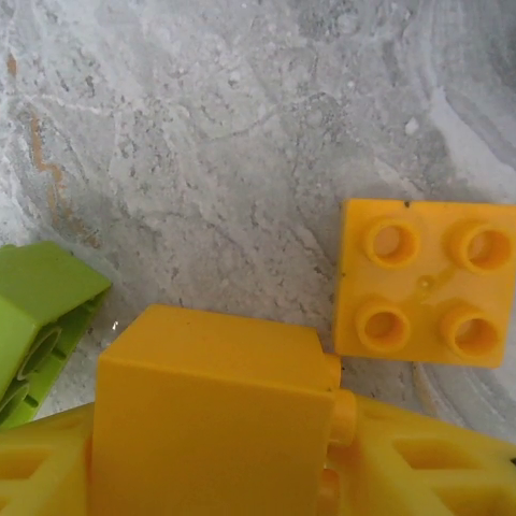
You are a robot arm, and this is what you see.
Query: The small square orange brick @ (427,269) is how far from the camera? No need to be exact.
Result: about 3 inches
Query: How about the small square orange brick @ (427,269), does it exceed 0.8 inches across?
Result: yes
